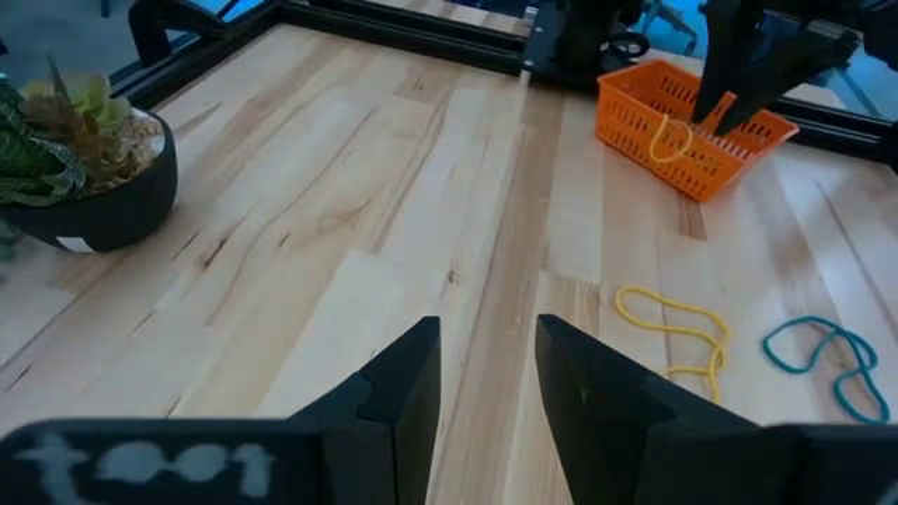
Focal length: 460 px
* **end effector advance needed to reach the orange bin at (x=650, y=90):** 40.2 centimeters
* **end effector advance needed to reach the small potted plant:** 14.4 centimeters
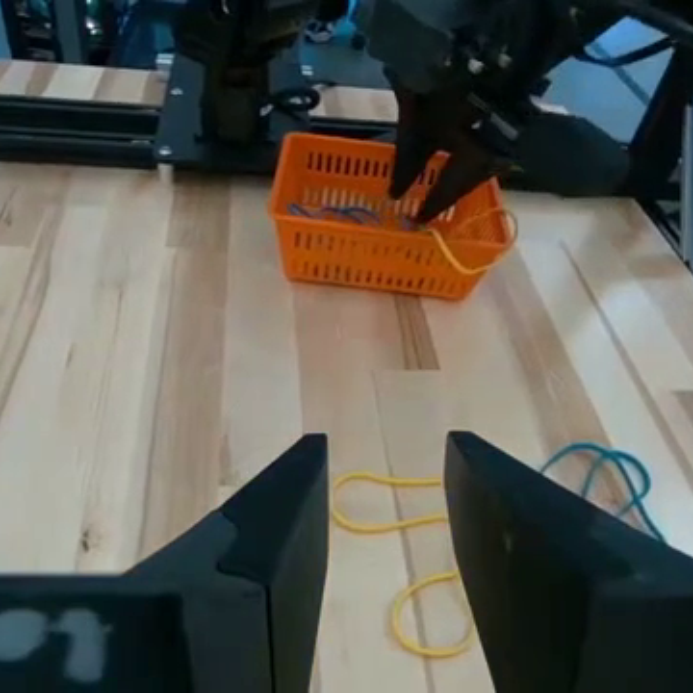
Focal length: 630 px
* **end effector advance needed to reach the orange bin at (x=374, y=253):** 30.2 centimeters
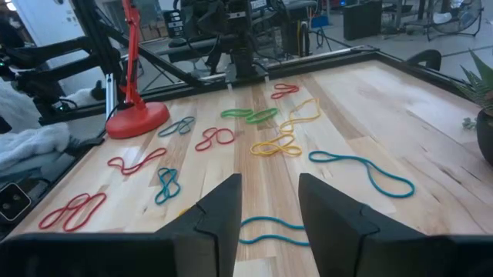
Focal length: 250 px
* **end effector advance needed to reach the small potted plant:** 19.0 centimeters
